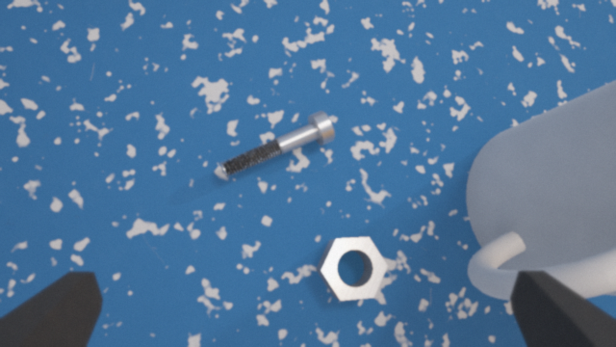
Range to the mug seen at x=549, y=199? That's 154 millimeters.
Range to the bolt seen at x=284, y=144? That's 187 millimeters.
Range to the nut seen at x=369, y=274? That's 185 millimeters.
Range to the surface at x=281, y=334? That's 183 millimeters.
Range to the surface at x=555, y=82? That's 231 millimeters.
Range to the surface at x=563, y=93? That's 231 millimeters.
